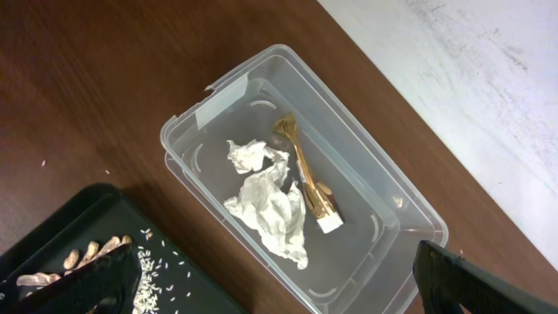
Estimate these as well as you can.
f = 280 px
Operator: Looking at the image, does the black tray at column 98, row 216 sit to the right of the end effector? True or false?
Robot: False
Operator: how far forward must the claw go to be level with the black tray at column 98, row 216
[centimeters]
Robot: 19.7
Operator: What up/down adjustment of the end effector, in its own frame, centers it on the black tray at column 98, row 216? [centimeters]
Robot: 13.7 down
